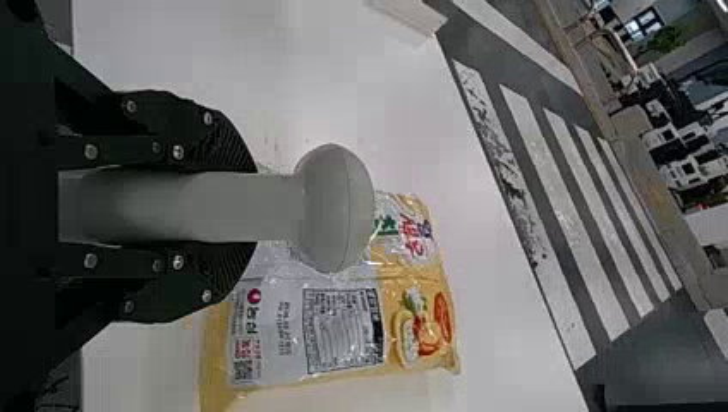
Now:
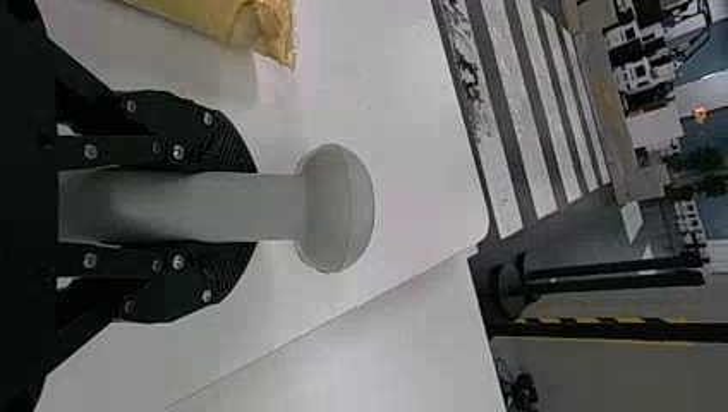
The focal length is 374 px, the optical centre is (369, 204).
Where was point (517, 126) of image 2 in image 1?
[571, 242]
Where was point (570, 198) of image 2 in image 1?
[642, 312]
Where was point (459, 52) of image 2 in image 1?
[506, 181]
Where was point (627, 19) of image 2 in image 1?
[662, 122]
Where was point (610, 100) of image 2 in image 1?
[661, 198]
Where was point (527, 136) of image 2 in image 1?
[584, 252]
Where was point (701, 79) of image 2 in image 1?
out of view
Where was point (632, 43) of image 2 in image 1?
[673, 143]
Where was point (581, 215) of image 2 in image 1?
[658, 330]
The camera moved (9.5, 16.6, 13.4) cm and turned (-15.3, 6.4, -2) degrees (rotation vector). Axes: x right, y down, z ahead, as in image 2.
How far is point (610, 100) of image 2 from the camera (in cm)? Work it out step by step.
In image 1: (661, 198)
Lens distortion: small
With the camera's turn undone = (661, 198) rotated by (15.3, -6.4, 2) degrees = (609, 109)
Shift in y = 109 - 100 = 9 px, too small to triangulate
Depth ~ 612.5 cm
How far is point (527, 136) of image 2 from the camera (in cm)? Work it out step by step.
In image 1: (584, 252)
Lens distortion: small
With the camera's turn undone = (584, 252) rotated by (15.3, -6.4, 2) degrees = (531, 158)
Shift in y = 158 - 136 = 22 px
Pixels from centre = 158 - 204 = -46 px
Depth = (focal length * move down - pixels from centre * move ahead) / shift = (374 * 16.6 - (-46) * 13.4) / 22 = (6208.4 - (-616.4)) / 22 = 6824.8 / 22 = 310.2 cm
